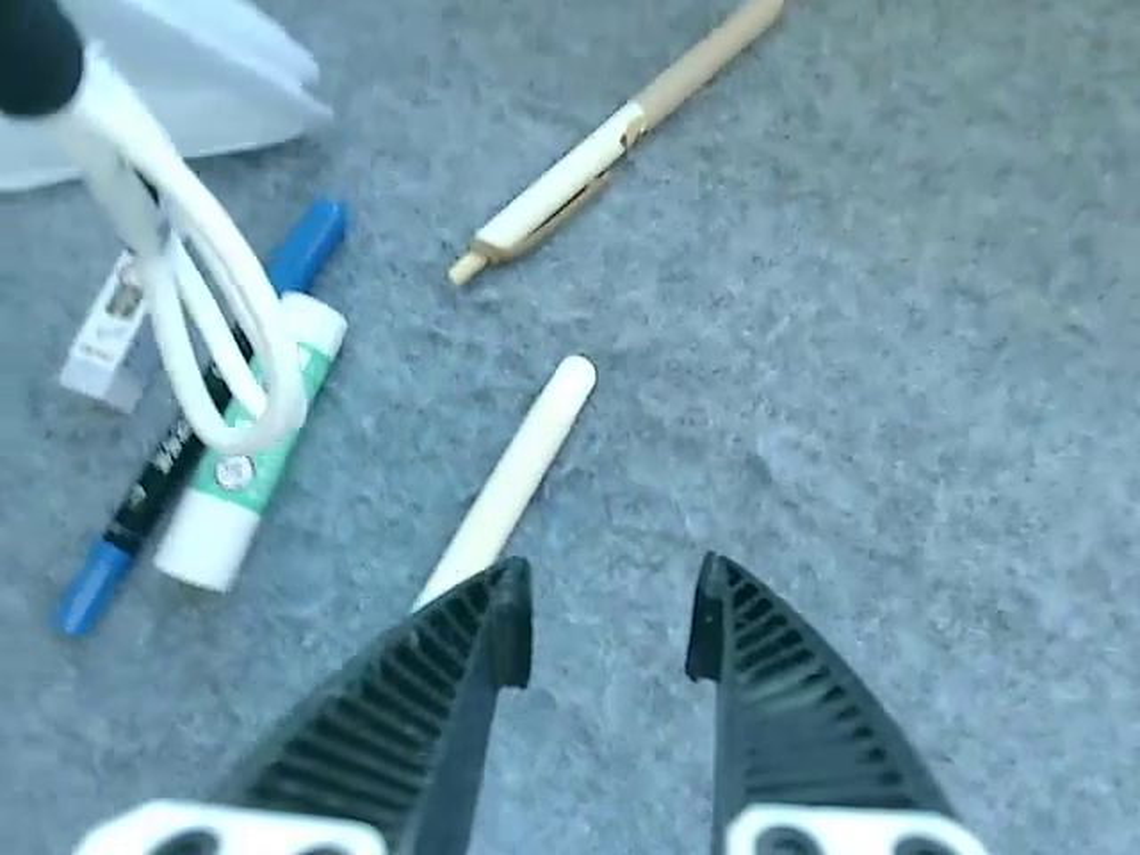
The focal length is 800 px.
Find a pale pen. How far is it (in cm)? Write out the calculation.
Location: (510, 476)
Edges: (488, 477), (529, 502)
Apparent size = √((529 - 488)² + (502 - 477)²) = 48 px
Actual size ≈ 1.3 cm
Distance = focal length · actual size / apparent size = 800 · 1.3 / 48 = 21.7 cm
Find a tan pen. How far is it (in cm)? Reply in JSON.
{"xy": [613, 134], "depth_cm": 24.4}
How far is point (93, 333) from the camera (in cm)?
23.0
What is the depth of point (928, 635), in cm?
19.9
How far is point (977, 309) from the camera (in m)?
0.22
